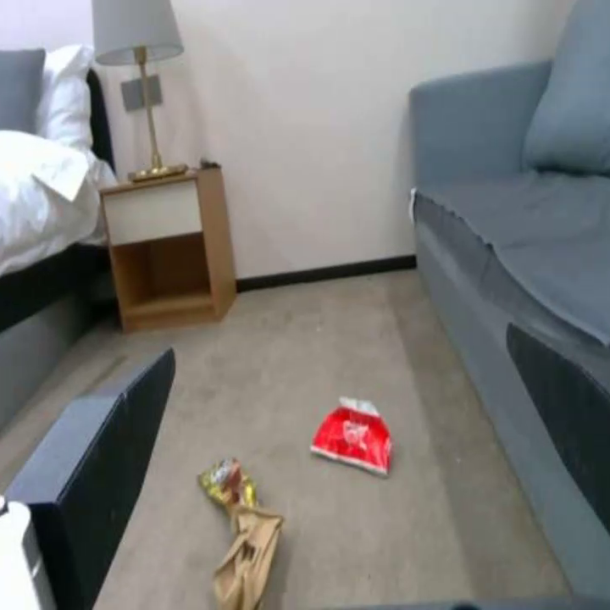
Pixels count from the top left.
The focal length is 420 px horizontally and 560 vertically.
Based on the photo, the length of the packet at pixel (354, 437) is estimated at 150 millimeters.
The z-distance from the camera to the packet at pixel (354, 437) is 815 millimeters.
